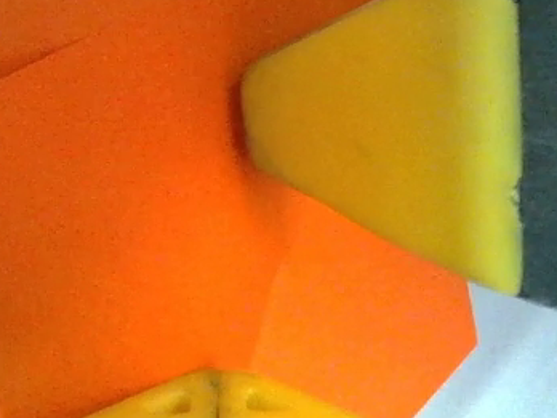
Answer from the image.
From the viewpoint of this photo, the surface at (440,68) is 6.3 cm away.
Going straight from the surface at (88,26) to the surface at (122,24) covers 0.5 cm.
Seen from the camera, the surface at (88,26) lies at a depth of 7.1 cm.
Of the surface at (373,332) and the surface at (258,104), the camera is closer to the surface at (258,104).
From the lens, the surface at (204,7) is about 8.2 cm away.
The 3D distance between the surface at (204,7) and the surface at (440,68) comes to 3.4 cm.
Between the surface at (508,223) and the surface at (373,332), the distance is 6.1 cm.
